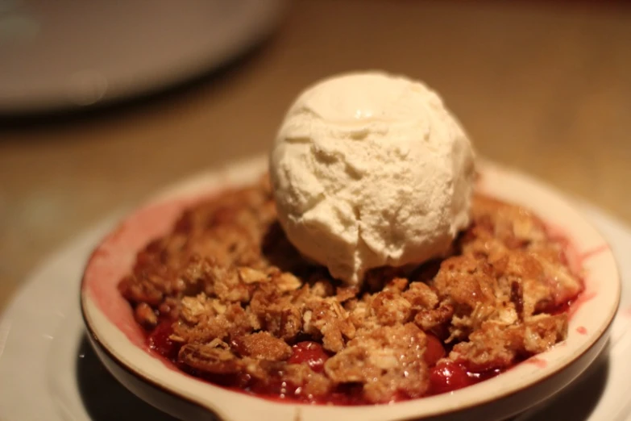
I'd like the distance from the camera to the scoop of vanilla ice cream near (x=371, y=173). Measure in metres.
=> 0.277 metres
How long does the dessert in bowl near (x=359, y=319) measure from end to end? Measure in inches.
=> 5.4 inches
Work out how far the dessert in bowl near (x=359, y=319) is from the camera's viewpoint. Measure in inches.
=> 10.5 inches
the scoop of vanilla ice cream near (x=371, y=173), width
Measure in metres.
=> 0.055 metres
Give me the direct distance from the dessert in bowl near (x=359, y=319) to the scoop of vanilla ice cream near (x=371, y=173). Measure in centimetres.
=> 3.9 centimetres
